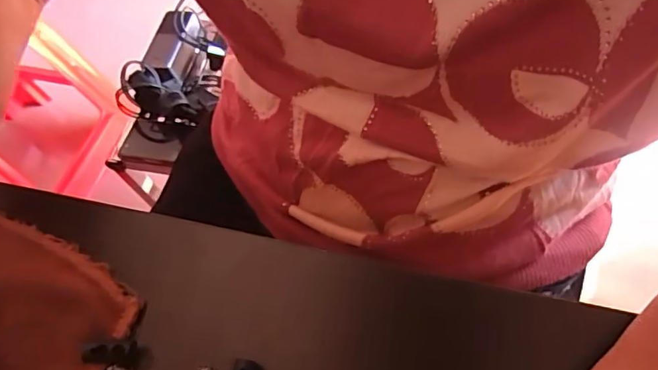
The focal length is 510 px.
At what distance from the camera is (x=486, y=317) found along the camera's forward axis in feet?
1.049

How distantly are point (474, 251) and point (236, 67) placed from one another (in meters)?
0.222

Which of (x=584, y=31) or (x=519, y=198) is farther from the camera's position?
(x=519, y=198)

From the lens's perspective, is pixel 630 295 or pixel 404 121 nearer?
pixel 404 121

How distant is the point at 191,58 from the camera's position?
36.36 inches

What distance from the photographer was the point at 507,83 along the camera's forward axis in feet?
0.805

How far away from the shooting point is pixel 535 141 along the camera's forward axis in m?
0.257

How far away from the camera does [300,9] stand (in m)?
0.255

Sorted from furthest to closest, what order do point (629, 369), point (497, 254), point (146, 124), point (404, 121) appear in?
point (146, 124) > point (497, 254) > point (404, 121) > point (629, 369)

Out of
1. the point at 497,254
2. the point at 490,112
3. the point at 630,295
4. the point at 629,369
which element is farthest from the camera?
the point at 630,295

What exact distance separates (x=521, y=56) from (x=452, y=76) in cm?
3.6

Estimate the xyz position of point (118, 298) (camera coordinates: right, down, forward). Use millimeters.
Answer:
(-90, 49, 233)

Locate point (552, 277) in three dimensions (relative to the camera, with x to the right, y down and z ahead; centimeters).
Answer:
(16.2, 6.7, 35.6)

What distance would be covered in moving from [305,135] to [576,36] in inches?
7.39

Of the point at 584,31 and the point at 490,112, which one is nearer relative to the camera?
the point at 584,31

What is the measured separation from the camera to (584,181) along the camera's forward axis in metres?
0.333

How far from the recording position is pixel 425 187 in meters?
0.325

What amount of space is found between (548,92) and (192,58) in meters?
0.789

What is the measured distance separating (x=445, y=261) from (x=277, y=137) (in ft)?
0.479

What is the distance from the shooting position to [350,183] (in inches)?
13.44

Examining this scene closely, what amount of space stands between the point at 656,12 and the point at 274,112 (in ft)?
0.811

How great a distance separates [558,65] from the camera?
225mm

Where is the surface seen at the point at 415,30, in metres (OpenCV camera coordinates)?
(0.040, -0.071, 0.234)
